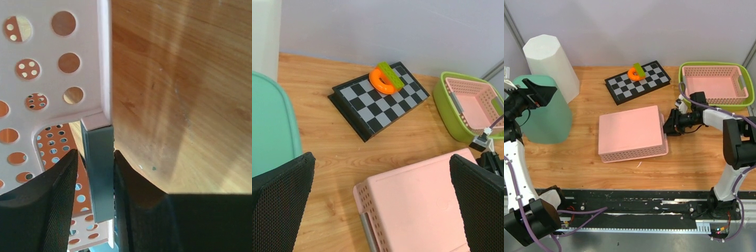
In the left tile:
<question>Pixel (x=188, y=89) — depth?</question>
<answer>15.4 cm or so.</answer>
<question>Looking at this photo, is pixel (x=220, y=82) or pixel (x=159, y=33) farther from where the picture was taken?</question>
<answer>Pixel (x=159, y=33).</answer>
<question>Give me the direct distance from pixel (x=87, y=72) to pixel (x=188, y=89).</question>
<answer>They're about 7.5 cm apart.</answer>
